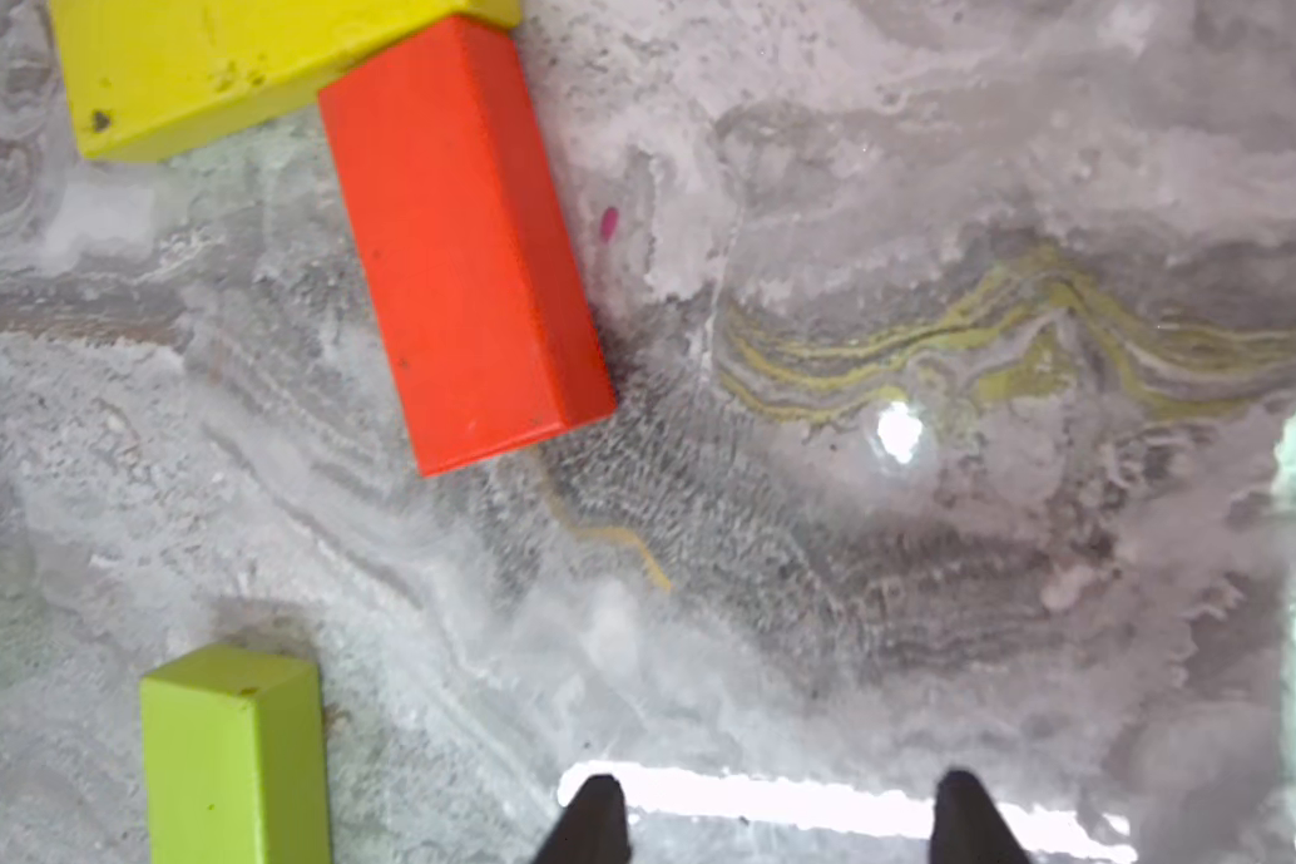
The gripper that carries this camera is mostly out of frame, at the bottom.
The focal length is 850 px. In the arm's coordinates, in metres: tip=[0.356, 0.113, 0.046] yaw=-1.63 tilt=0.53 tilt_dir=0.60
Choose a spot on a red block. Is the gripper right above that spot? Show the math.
Red block: pixel (430, 121)
Where the gripper would land: (850, 695)
Error right in the picture ≈ -0.059 m
Error up in the picture ≈ 0.080 m
Picture right, in the arm's axes = (cos(yaw), sin(yaw)) = (cos(-1.63), sin(-1.63)) = (-0.059, -0.998)
Picture up, in the arm's axes = (-sin(yaw), cos(yaw)) = (0.998, -0.059)
Move = error right × picture right + error up × picture up = -0.059 × (-0.059, -0.998) + 0.080 × (0.998, -0.059) = (0.083, 0.054) m
Goal = tip + move = (0.356, 0.113) + (0.083, 0.054) = (0.439, 0.167) m
Length of the move = √(0.083² + 0.054²) = 0.099 m
Lined up (within 0.02 m)? 0.099 ≥ 0.02, so no
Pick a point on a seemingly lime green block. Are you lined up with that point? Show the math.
Seemingly lime green block: pixel (229, 706)
Where the gripper would land: (850, 695)
Error right in the picture ≈ -0.109 m
Error up in the picture ≈ -0.012 m
Picture right, in the arm's axes = (cos(yaw), sin(yaw)) = (cos(-1.63), sin(-1.63)) = (-0.059, -0.998)
Picture up, in the arm's axes = (-sin(yaw), cos(yaw)) = (0.998, -0.059)
Move = error right × picture right + error up × picture up = -0.109 × (-0.059, -0.998) + (-0.012) × (0.998, -0.059) = (-0.006, 0.109) m
Goal = tip + move = (0.356, 0.113) + (-0.006, 0.109) = (0.350, 0.222) m
Length of the move = √((-0.006)² + 0.109²) = 0.109 m
Lined up (within 0.02 m)? 0.109 ≥ 0.02, so no
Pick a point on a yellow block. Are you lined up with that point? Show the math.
Yellow block: pixel (246, 5)
Where the gripper would land: (850, 695)
Error right in the picture ≈ -0.096 m
Error up in the picture ≈ 0.099 m
Picture right, in the arm's axes = (cos(yaw), sin(yaw)) = (cos(-1.63), sin(-1.63)) = (-0.059, -0.998)
Picture up, in the arm's axes = (-sin(yaw), cos(yaw)) = (0.998, -0.059)
Move = error right × picture right + error up × picture up = -0.096 × (-0.059, -0.998) + 0.099 × (0.998, -0.059) = (0.104, 0.090) m
Goal = tip + move = (0.356, 0.113) + (0.104, 0.090) = (0.460, 0.203) m
Length of the move = √(0.104² + 0.090²) = 0.138 m
Lined up (within 0.02 m)? 0.138 ≥ 0.02, so no
